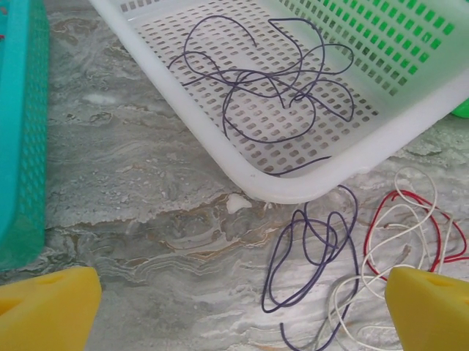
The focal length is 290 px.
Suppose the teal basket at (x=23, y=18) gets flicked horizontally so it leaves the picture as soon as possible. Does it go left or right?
left
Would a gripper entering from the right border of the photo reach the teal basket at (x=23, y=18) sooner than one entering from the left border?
no
